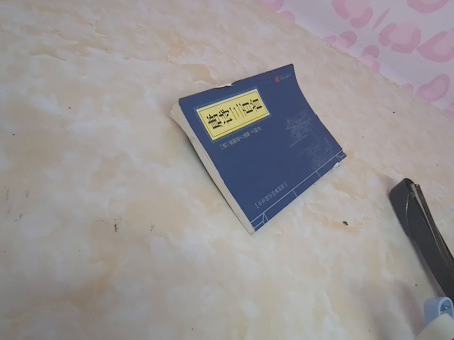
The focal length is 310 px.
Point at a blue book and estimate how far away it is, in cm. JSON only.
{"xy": [265, 144], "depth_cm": 31.4}
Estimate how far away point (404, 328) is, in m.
0.303
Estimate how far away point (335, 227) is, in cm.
32.6
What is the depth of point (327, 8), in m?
0.522
